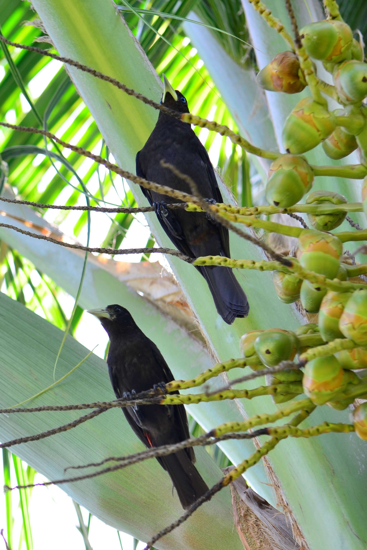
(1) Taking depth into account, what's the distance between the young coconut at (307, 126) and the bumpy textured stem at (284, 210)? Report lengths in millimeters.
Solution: 78 millimeters
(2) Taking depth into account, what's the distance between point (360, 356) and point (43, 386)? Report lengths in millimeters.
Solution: 533 millimeters
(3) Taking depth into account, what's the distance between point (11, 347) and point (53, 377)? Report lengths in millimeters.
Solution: 70 millimeters
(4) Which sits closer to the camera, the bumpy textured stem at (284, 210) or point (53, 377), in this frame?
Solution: the bumpy textured stem at (284, 210)
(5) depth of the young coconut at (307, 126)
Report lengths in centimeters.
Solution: 72.5 centimeters
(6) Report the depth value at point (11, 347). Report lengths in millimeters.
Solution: 1116 millimeters
